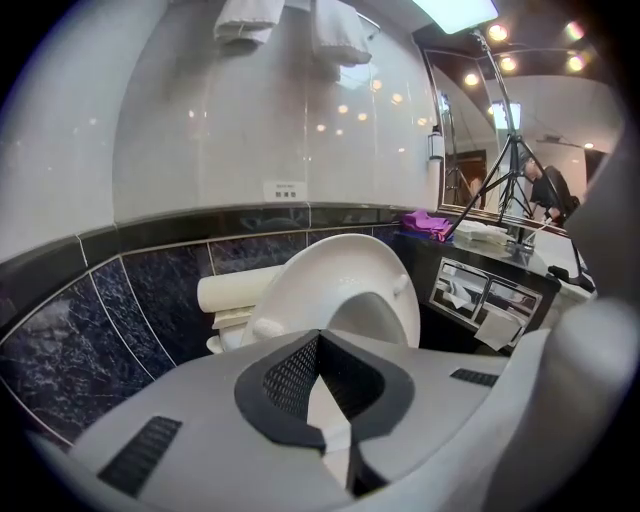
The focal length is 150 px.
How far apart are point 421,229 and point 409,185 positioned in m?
0.184

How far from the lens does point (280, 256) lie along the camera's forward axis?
0.366 m

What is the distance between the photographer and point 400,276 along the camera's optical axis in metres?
0.216

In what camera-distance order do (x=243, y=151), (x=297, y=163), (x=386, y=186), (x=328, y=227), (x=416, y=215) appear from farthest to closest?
(x=416, y=215)
(x=386, y=186)
(x=328, y=227)
(x=297, y=163)
(x=243, y=151)

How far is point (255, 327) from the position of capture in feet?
0.473

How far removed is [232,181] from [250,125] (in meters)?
0.129

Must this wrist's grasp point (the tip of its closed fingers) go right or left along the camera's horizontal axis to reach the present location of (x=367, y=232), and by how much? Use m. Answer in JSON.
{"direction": "right", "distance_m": 0.156}

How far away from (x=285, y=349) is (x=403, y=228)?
587 millimetres

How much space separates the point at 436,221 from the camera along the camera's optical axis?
484 millimetres

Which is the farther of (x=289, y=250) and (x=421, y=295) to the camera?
(x=421, y=295)

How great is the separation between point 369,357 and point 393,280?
6.77 inches

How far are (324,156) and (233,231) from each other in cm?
28.1

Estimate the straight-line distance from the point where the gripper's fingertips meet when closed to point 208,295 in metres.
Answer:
0.252

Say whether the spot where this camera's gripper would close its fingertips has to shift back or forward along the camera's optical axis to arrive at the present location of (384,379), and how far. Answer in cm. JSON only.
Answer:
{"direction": "back", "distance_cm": 6.0}

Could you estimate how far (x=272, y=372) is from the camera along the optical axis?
0.061 m

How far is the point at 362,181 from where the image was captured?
0.405 meters

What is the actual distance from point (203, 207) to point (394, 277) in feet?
1.239

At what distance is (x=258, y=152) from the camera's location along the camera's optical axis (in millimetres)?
275

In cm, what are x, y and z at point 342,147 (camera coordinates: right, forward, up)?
(7.0, 34.9, 28.4)

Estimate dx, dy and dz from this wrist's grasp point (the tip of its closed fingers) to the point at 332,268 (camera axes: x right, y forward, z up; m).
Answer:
(0.012, 0.071, 0.036)

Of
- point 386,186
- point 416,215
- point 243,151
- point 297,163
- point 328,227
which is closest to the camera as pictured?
point 243,151

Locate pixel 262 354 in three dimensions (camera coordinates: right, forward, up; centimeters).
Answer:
(-3.0, 7.3, -5.6)

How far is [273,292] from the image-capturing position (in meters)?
0.160

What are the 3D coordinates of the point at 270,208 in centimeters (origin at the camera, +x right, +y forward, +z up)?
(-10.1, 32.1, 10.2)

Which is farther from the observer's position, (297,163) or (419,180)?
(419,180)

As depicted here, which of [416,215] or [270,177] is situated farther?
[416,215]

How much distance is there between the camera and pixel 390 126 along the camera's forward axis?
389 mm
